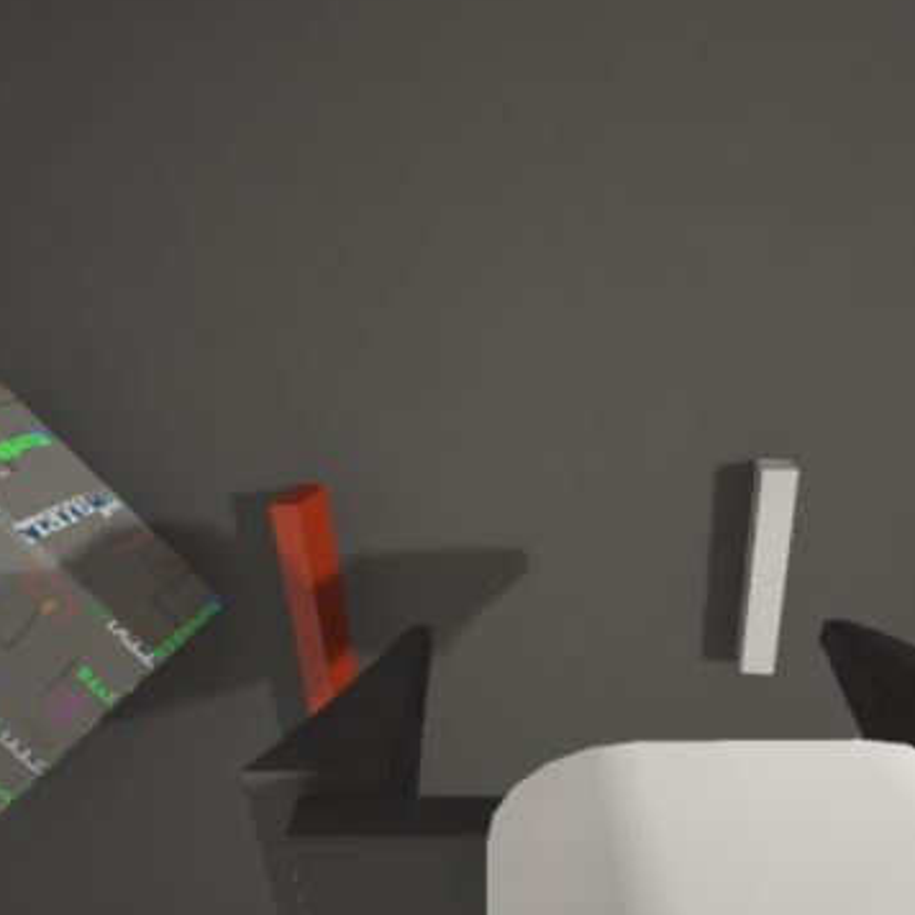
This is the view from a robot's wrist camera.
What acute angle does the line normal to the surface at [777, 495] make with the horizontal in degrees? 90°.
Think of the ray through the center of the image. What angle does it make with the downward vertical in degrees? 23°.
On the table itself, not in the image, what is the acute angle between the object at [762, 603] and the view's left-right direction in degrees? 86°.
